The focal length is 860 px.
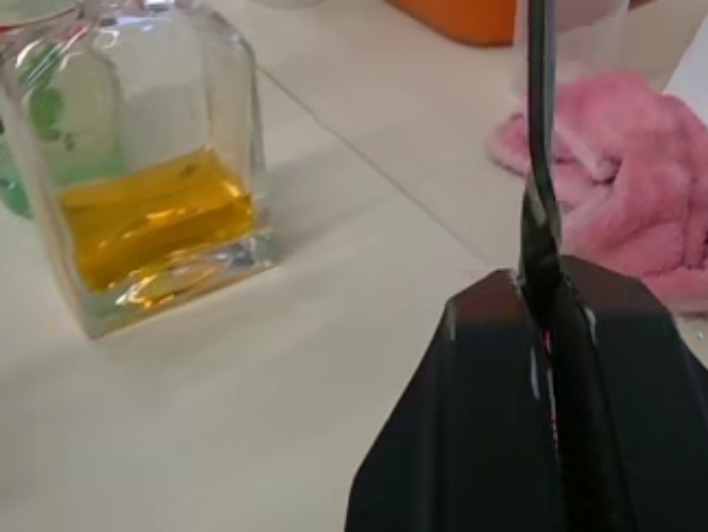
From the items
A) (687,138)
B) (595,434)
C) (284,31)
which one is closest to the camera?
(595,434)

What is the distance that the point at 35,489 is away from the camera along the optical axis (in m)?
0.32

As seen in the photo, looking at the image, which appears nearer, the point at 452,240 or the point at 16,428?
the point at 16,428

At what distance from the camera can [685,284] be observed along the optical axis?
14.17 inches

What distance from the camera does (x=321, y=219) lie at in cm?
42.8

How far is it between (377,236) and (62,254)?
143mm

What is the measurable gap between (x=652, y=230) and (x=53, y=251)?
25.5 centimetres

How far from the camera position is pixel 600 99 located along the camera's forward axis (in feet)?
1.45

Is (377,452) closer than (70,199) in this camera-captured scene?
Yes

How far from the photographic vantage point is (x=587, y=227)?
378mm

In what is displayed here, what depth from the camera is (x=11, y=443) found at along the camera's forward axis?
1.091 ft

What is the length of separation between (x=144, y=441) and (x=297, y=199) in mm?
154

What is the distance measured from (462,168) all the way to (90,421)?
22.6 centimetres

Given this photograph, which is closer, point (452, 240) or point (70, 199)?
point (70, 199)

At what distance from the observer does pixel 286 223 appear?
16.80 inches

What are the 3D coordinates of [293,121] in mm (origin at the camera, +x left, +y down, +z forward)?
(34, -83, 494)

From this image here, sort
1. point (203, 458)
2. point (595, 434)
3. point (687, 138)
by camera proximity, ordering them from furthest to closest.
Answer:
point (687, 138) → point (203, 458) → point (595, 434)

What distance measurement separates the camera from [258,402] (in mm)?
345

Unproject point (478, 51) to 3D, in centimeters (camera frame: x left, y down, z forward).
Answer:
(-8.2, -14.2, 55.7)

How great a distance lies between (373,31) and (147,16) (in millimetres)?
280

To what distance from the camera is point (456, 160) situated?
0.46 meters

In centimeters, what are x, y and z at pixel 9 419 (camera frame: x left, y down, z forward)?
(12.9, 5.8, 34.1)

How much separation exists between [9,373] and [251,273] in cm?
10.5
